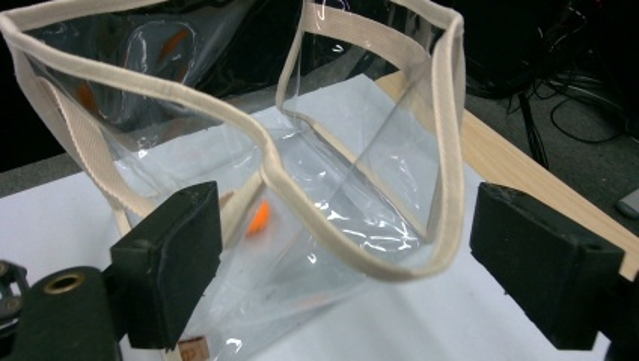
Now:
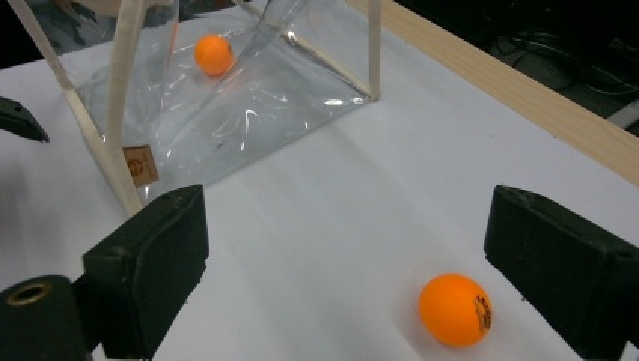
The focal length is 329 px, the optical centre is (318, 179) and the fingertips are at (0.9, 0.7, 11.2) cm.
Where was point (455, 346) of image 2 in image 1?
out of view
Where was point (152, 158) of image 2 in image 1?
[206, 342]
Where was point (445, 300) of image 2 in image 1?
out of view
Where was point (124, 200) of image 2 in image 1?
out of view
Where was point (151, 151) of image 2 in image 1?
[205, 339]
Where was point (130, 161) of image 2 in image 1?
[184, 351]
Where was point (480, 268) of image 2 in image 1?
out of view
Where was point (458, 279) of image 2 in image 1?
out of view
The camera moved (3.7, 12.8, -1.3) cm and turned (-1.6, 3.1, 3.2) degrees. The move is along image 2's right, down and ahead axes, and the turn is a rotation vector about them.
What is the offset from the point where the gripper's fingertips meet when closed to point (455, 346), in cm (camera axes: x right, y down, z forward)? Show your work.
Match in image 1: out of view, so can't triangulate
Depth by eye ≈ 18.1 cm
Right of the camera = (x − centre x) × depth / focal length = (455 − 318) × 18.1 / 329 = 7.5 cm
Down from the camera = (y − centre y) × depth / focal length = (346 − 179) × 18.1 / 329 = 9.2 cm
From the fingertips = (right, down, depth) − fingertips = (7.5, 9.2, 18.1) − (0.9, 0.7, 11.2) = (6.6, 8.5, 6.9) cm
Would the fingertips close on that exact spot? no
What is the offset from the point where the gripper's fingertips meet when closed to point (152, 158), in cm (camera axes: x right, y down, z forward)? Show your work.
Match in image 1: (206, 342)
Lens distortion: small
Without the rotation = (206, 342) rotated by (1.6, -3.1, -3.2) degrees = (197, 340)
Disparity in y = 340 − 158 = 182 px
Pixels from centre = 340 − 179 = 161 px
Depth = (focal length × move down − pixels from centre × move ahead) / disparity = (329 × 12.8 − 161 × (-1.3)) / 182 = (4211.2 − (-209.3)) / 182 = 4420.5 / 182 = 24.3 cm
Right of the camera = (x − centre x) × depth / focal length = (152 − 318) × 24.3 / 329 = -12.3 cm
Down from the camera = (y − centre y) × depth / focal length = (158 − 179) × 24.3 / 329 = -1.6 cm
From the fingertips = (right, down, depth) − fingertips = (-12.3, -1.6, 24.3) − (0.9, 0.7, 11.2) = (-13.2, -2.3, 13.1) cm
Would the fingertips close on that exact spot? no
